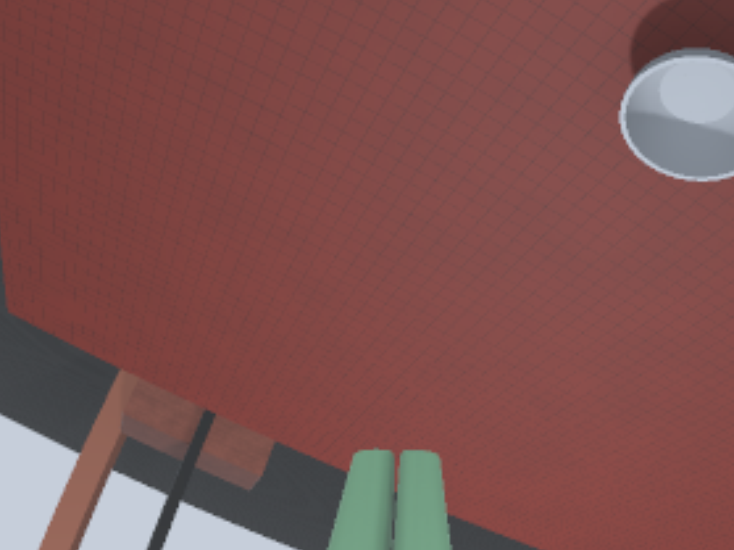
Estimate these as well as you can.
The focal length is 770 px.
Query: Which has the larger distance to the camera, point [180, 232] or point [309, 6]?
Result: Point [180, 232]
Query: Along the viewing direction, how far away is point [551, 6]?
Result: 392 millimeters
Query: Estimate how far from the lens the bowl near [698, 114] is.
Result: 406 millimeters
Query: Which has the larger depth value, point [587, 259] or point [648, 435]?
Result: Point [648, 435]
Query: Which is nearest the camera out of point [645, 477] and point [101, 14]?
Result: Point [101, 14]
